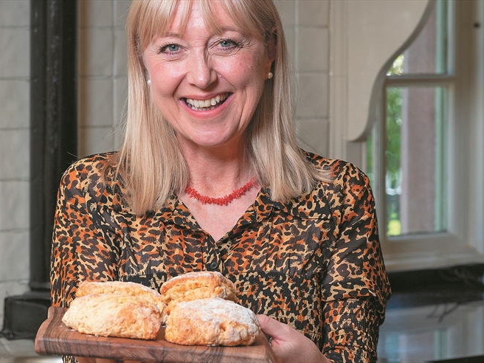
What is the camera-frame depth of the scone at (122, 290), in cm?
138.7
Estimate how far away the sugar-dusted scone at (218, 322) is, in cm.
130.2
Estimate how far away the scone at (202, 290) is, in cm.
138.7
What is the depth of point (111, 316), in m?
1.308
